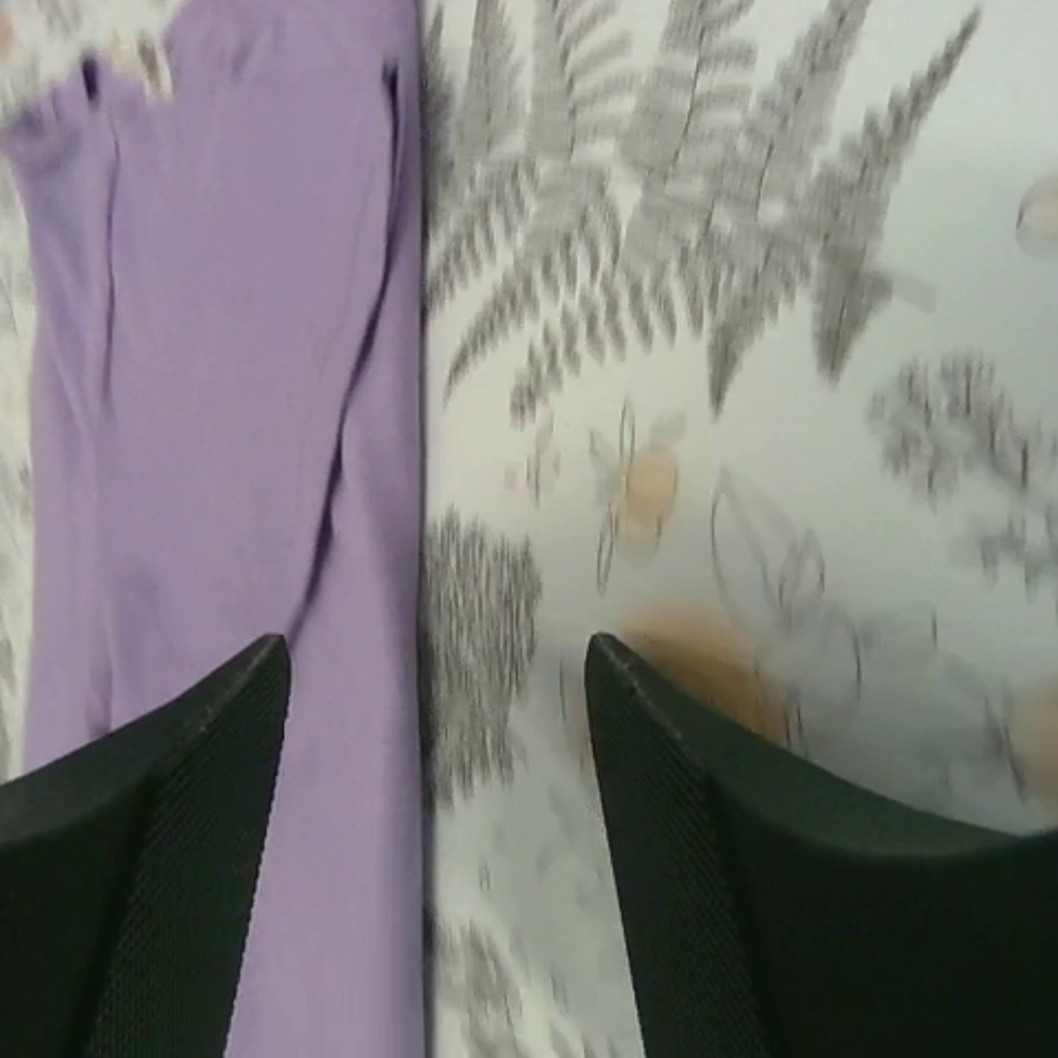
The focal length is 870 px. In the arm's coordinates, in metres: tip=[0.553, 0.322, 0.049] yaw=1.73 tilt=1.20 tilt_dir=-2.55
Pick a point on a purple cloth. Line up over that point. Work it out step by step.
Purple cloth: at (230, 450)
Where the gripper would land: (538, 651)
Gap right in the image ~ -0.120 m
Gap up in the image ~ 0.061 m
Image right, in the arm's axes = (cos(yaw), sin(yaw)) = (cos(1.73), sin(1.73)) = (-0.159, 0.987)
Image up, in the arm's axes = (-sin(yaw), cos(yaw)) = (-0.987, -0.159)
Move = gap right * image right + gap up * image up = -0.120 * (-0.159, 0.987) + 0.061 * (-0.987, -0.159) = (-0.041, -0.128) m
New position = tip + move = (0.553, 0.322) + (-0.041, -0.128) = (0.512, 0.194) m
Distance to move = sqrt((-0.041)**2 + (-0.128)**2) = 0.134 m
Lined up before moving (within 0.02 m)? 0.134 >= 0.02, so no
